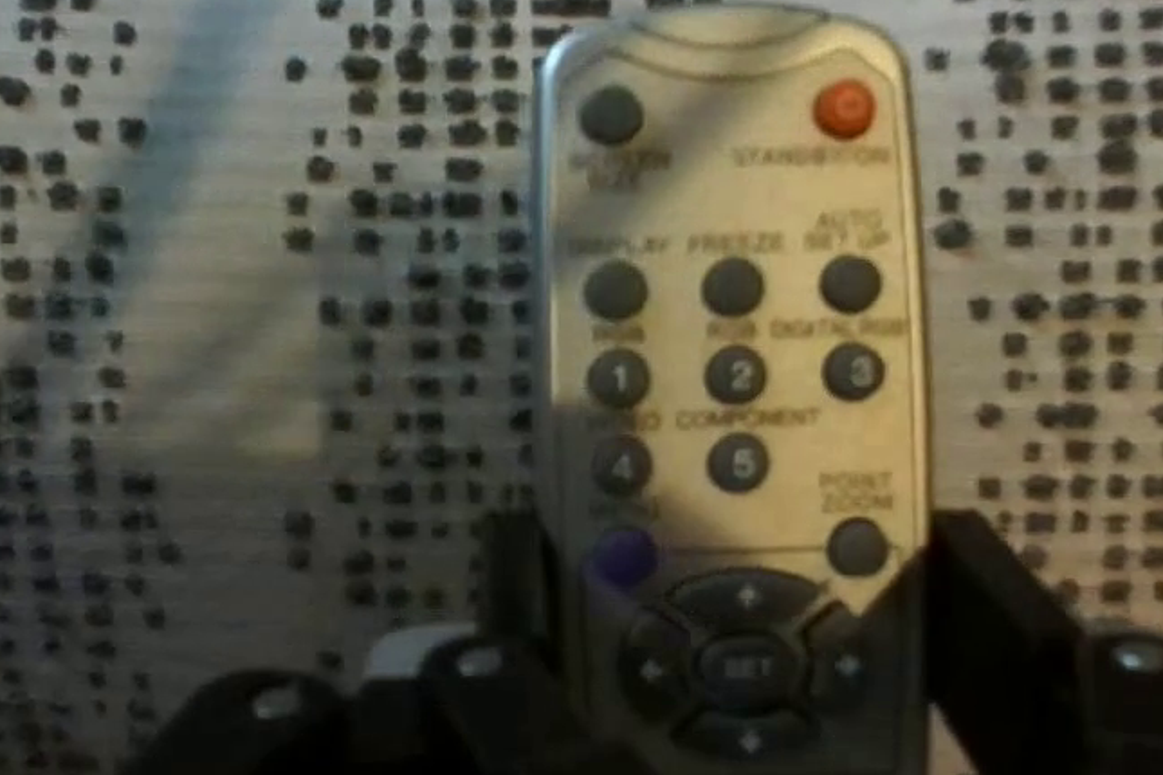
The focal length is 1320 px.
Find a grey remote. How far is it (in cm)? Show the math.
Location: (732, 235)
Edge pixels: (538, 438), (929, 438)
Span in the image = 929 − 538 = 391 px
Real span ≈ 4.6 cm
Depth = focal length × real span / span in the image = 1320 × 4.6 / 391 = 15.5 cm
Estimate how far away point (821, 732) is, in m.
0.16
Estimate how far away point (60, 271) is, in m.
0.25
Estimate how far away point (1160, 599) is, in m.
0.25
